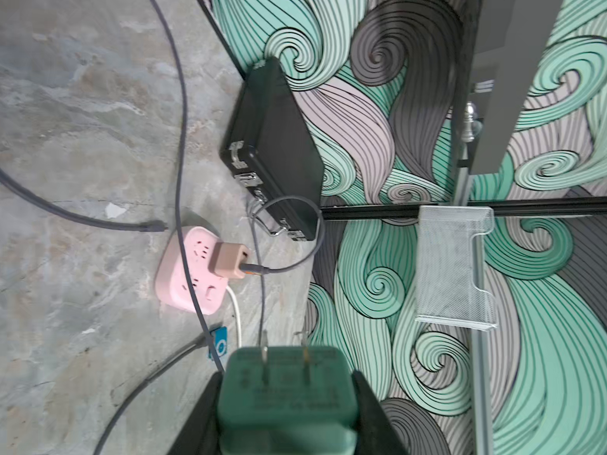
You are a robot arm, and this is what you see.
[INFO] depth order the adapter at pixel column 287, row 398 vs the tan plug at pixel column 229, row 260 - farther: the tan plug
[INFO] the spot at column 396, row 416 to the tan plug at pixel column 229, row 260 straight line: 22.1 in
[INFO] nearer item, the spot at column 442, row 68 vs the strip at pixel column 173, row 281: the strip at pixel column 173, row 281
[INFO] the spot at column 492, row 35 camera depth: 10.2 in
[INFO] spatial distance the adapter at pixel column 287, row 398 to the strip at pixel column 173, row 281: 10.4 in
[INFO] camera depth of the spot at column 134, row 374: 10.8 in
